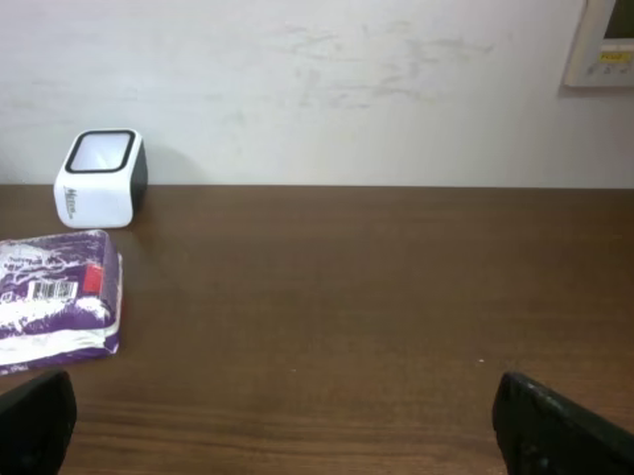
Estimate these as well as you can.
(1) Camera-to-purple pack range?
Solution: about 30.0 cm
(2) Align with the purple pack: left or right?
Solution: left
